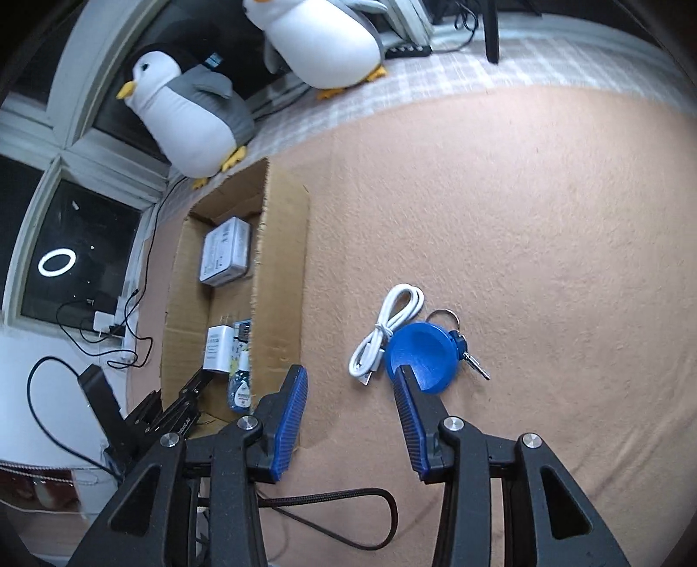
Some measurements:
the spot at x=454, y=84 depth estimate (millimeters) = 208
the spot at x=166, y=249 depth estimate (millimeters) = 453
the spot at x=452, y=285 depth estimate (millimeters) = 180
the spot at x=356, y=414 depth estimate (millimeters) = 196
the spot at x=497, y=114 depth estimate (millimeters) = 178
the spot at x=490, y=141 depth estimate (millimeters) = 179
